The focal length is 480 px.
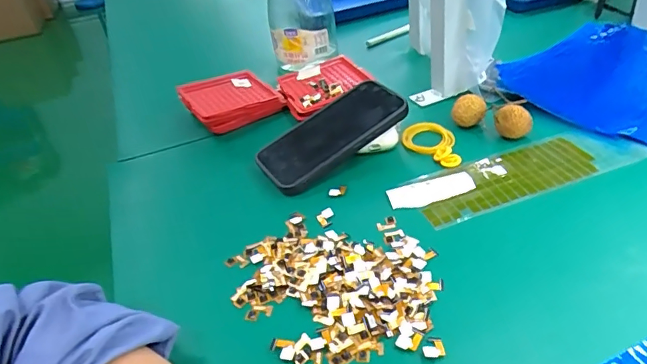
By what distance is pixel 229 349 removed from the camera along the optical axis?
0.34 m

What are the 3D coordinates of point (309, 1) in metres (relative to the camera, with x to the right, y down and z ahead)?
(-0.020, -0.261, 0.701)

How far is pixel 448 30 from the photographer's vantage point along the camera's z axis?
53.4 centimetres

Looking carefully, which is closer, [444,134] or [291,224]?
[291,224]

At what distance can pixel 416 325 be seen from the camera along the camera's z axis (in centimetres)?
32.6

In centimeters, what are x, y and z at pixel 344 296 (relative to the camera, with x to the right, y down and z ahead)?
(1.5, 8.4, 34.7)

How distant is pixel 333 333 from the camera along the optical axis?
328mm

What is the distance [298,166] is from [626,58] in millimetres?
504

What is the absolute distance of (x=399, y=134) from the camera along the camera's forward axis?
0.53 m

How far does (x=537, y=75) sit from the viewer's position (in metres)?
0.59

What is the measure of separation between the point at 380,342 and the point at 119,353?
6.38 inches

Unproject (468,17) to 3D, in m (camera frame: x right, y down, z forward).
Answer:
(0.164, -0.186, 0.538)

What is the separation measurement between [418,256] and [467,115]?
0.683 ft

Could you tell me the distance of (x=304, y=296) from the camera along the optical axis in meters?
0.36

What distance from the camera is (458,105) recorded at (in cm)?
52.2

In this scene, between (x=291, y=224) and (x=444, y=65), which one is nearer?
(x=291, y=224)

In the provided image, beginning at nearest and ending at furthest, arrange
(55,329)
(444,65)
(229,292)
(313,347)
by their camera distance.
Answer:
1. (55,329)
2. (313,347)
3. (229,292)
4. (444,65)

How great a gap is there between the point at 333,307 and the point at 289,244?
0.08 meters

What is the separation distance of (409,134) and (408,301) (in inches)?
9.32

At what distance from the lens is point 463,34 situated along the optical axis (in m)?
0.55

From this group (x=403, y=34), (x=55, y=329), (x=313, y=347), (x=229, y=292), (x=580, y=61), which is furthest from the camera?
(x=403, y=34)

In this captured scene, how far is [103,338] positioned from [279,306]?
126 millimetres

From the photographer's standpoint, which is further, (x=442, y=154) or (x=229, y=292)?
(x=442, y=154)
